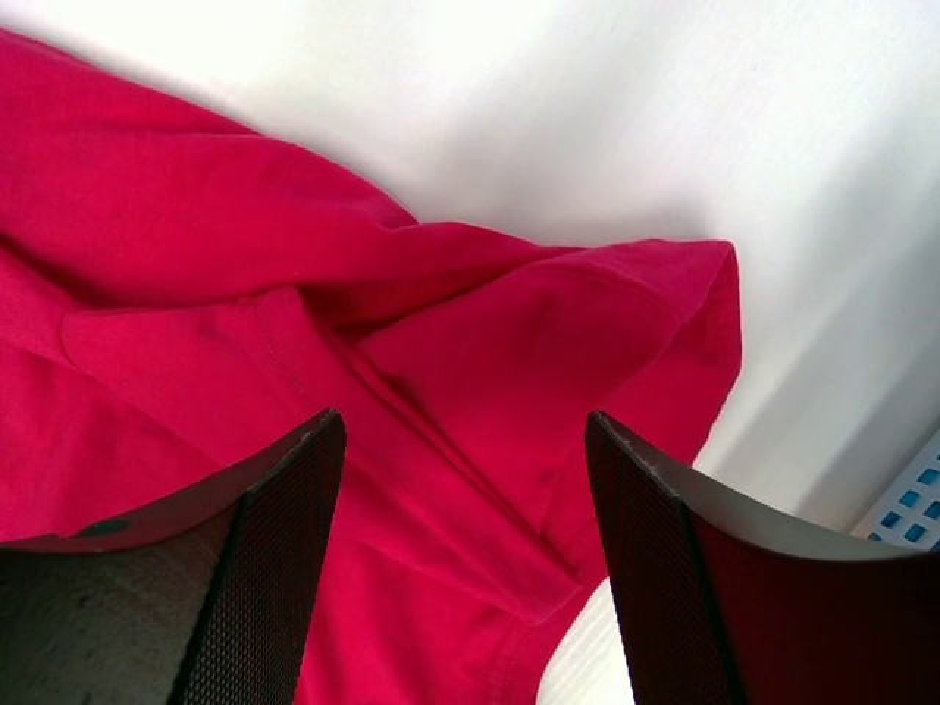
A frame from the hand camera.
- Distance the end effector must still advance to come level with the red cloth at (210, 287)? Measure in centimeters. Answer in a sentence.
- Along the gripper's pointing direction, the red cloth lies ahead of the fingertips by 5.6 cm.
- From the wrist camera, does the red cloth show up left or right of the gripper? Answer in a sentence.
- Measured against the claw, the red cloth lies left.
- How far are the pincers' tips from the white basket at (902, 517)? Measure in centimeters. Answer in a sentence.
- The straight-line distance between the gripper tips and the white basket is 17.2 cm.
